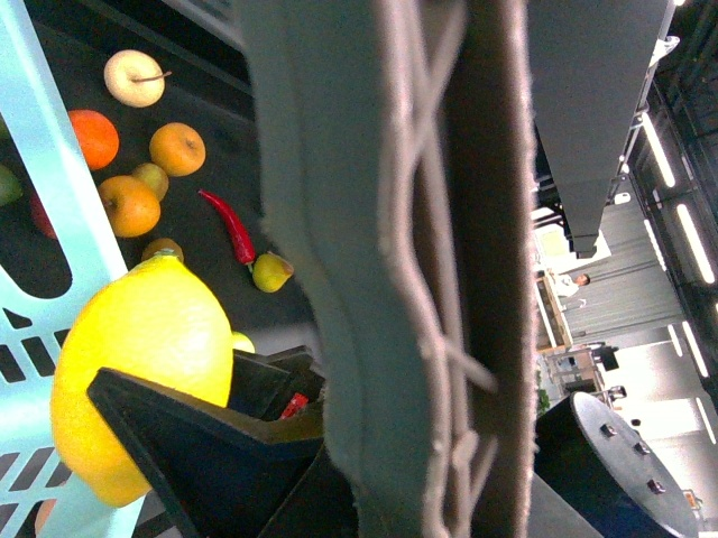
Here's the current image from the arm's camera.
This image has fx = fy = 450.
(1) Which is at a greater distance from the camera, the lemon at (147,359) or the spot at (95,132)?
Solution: The spot at (95,132)
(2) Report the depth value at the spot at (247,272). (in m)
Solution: 0.803 meters
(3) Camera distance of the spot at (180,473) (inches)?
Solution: 4.9 inches
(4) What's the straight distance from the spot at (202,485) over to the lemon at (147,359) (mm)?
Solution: 44 millimeters
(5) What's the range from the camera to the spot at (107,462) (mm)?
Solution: 145 millimeters
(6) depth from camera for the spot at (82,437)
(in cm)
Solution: 14.2 centimeters
